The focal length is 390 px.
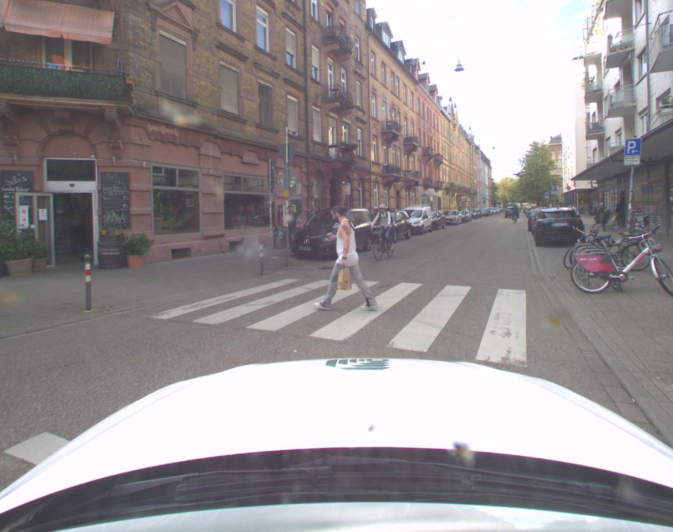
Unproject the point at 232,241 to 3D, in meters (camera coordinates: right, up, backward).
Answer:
(-4.14, 1.01, -15.67)

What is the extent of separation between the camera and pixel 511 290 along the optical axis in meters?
7.46

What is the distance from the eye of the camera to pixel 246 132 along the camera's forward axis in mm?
16001

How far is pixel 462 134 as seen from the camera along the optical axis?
71425 mm

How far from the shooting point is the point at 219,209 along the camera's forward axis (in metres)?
14.8

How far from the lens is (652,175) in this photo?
1786 centimetres

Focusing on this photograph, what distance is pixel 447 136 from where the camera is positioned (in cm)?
5837

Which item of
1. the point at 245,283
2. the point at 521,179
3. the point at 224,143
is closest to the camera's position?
the point at 245,283

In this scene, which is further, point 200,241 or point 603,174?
point 603,174

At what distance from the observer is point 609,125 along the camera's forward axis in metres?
23.8

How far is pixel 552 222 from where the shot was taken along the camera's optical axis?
49.3 ft

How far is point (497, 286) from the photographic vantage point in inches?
311

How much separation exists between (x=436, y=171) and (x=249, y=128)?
3902 cm

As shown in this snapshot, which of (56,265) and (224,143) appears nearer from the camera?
(56,265)

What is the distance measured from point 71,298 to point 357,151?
71.0 ft

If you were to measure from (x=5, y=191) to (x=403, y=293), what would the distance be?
10747mm

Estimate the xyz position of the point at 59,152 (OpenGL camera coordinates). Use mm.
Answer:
(-7832, 3199, -10981)

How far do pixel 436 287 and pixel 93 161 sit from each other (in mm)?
10209

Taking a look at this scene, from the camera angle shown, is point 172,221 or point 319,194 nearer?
point 172,221

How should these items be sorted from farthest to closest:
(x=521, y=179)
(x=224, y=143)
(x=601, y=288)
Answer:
(x=521, y=179)
(x=224, y=143)
(x=601, y=288)

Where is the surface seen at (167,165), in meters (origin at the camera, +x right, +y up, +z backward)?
(-5.47, 3.22, -12.45)

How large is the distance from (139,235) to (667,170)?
20.4 m

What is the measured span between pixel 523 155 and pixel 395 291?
65867 millimetres
